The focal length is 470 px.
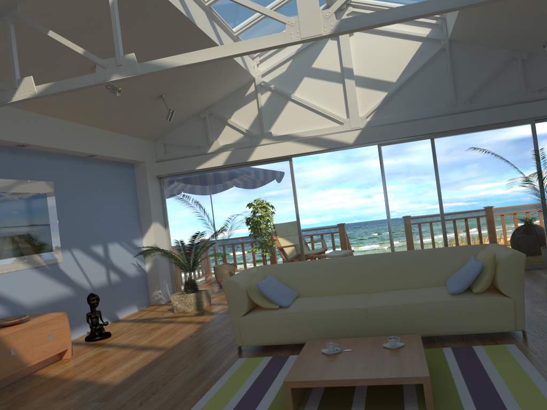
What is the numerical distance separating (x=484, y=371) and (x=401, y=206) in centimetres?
392

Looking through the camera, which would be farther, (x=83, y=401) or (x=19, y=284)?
(x=19, y=284)

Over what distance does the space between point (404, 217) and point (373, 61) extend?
2293mm

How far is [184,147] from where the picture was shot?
755 cm

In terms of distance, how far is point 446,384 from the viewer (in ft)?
9.34

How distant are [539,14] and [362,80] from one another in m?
2.36

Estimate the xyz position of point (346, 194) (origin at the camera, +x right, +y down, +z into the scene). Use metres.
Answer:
(2.08, -0.31, 13.43)

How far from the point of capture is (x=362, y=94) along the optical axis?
6.88 metres

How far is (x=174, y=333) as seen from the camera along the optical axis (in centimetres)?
517

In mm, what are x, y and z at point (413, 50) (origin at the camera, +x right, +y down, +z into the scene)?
(1975, -2186, 6697)

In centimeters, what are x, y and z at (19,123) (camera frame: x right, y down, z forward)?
(-259, -84, 484)

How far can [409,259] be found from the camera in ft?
14.4

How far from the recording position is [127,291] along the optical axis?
6710 millimetres

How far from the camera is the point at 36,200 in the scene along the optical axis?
5.20 meters

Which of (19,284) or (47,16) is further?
(19,284)

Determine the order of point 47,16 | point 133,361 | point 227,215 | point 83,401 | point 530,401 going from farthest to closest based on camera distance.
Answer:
point 227,215, point 133,361, point 47,16, point 83,401, point 530,401

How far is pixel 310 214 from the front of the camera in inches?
532

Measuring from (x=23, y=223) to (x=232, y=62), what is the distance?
3239mm

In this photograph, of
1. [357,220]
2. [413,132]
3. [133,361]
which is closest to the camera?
[133,361]

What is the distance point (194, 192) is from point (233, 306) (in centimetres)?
374

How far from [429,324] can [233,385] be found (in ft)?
5.09

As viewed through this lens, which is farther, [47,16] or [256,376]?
[47,16]

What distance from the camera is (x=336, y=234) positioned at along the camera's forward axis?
44.2 feet
